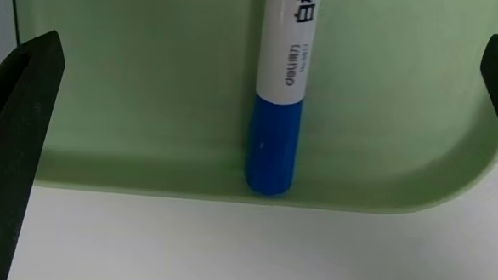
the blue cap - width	1.6 cm.
